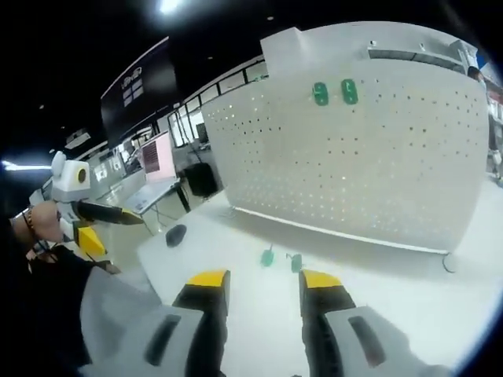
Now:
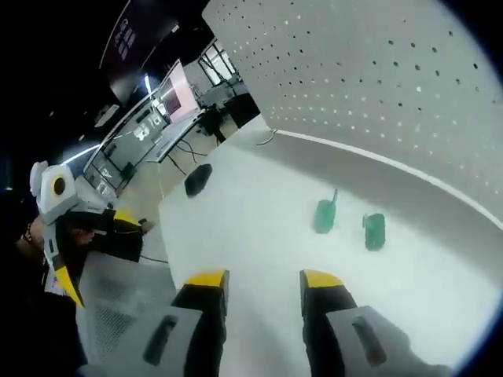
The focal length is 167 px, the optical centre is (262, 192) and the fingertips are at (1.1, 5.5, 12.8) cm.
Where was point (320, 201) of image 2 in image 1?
[265, 252]
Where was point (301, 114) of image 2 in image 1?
[256, 195]
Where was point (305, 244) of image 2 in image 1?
[256, 280]
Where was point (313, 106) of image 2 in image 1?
[266, 188]
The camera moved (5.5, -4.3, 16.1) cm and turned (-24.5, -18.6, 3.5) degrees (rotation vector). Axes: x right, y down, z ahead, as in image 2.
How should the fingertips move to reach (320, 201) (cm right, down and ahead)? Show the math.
Match in image 1: (265, 252)
Lens distortion: too large to triangulate
Depth ≈ 21.4 cm
Right of the camera ≈ 7.8 cm
Down from the camera ≈ 1.2 cm
Offset = (right, down, depth) - fingertips = (7.8, 1.2, 21.4) - (1.1, 5.5, 12.8) = (6.7, -4.3, 8.6) cm
Between the fingers? no
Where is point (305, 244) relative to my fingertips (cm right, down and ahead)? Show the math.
Match in image 1: (256, 280)
Lens distortion: too large to triangulate
Depth ≈ 19.0 cm
Right of the camera ≈ 5.2 cm
Down from the camera ≈ 6.2 cm
Offset = (right, down, depth) - fingertips = (5.2, 6.2, 19.0) - (1.1, 5.5, 12.8) = (4.1, 0.7, 6.2) cm
Between the fingers? no
